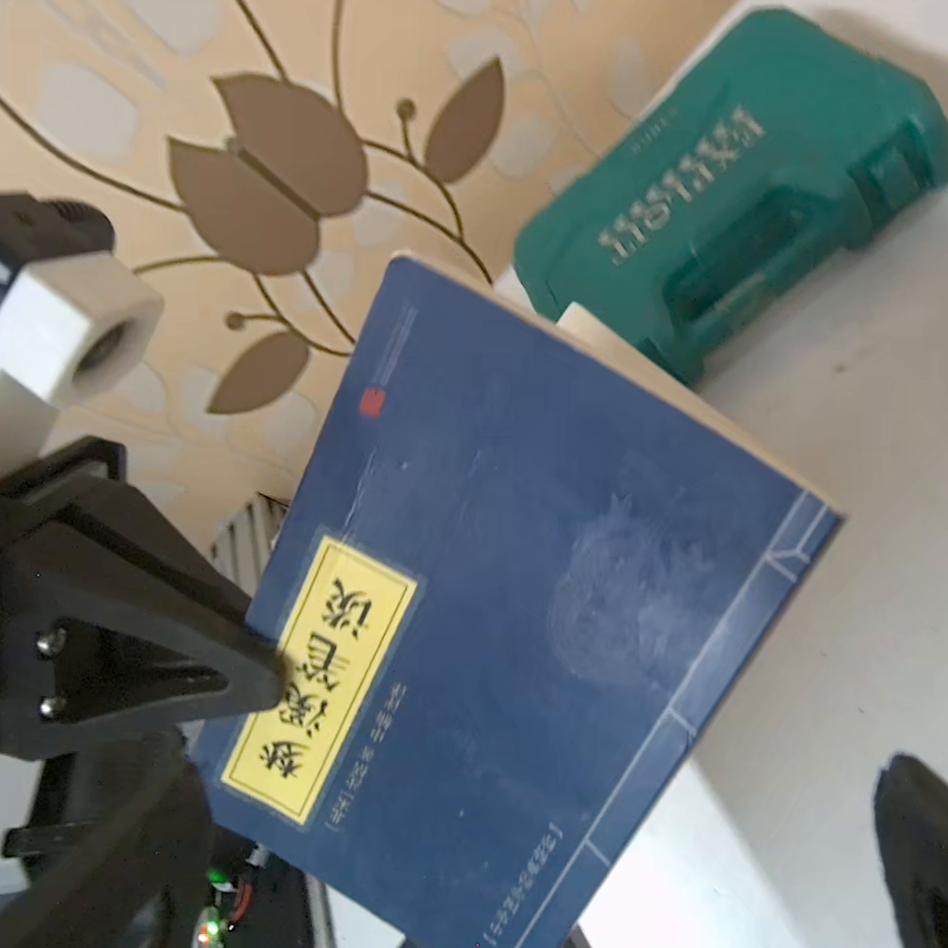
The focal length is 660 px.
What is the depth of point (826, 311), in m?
0.38
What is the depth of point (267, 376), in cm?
66.0
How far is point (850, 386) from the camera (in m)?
0.35
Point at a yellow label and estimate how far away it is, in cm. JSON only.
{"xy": [351, 603], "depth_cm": 18.9}
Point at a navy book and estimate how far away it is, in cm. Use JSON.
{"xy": [542, 558], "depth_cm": 17.5}
